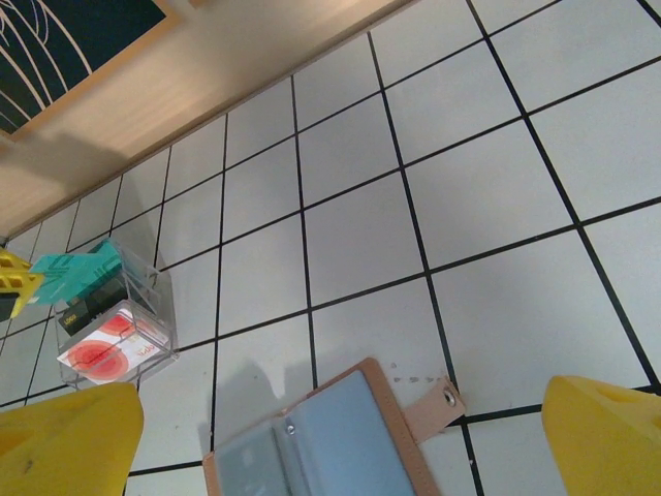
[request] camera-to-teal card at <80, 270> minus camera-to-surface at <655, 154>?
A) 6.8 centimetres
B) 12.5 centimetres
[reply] B
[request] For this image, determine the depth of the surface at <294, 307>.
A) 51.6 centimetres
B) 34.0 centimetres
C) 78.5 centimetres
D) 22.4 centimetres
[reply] B
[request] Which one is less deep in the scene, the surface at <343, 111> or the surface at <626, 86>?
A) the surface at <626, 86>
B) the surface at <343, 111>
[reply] A
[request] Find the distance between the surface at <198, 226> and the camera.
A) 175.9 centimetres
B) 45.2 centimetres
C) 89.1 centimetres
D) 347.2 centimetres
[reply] B
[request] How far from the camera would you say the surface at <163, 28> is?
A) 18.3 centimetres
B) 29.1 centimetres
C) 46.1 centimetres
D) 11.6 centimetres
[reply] C
